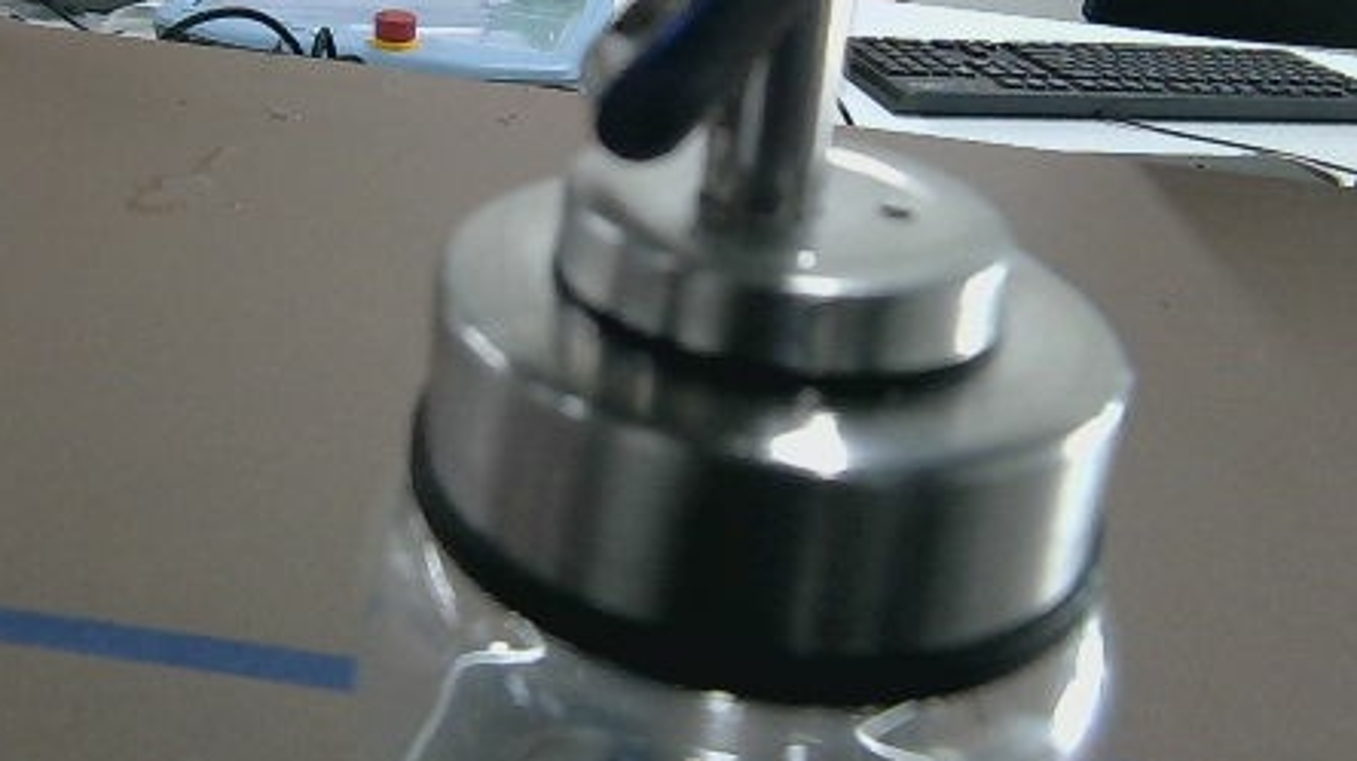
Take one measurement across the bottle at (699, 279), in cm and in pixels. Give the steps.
Actual size ~ 4.7 cm
Endpoints: (445, 265), (1082, 301)
Size in the image = sqrt((1082 - 445)**2 + (301 - 265)**2) = 638 px
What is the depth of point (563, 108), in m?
0.645
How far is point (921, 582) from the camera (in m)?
0.088
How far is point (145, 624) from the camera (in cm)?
30.5
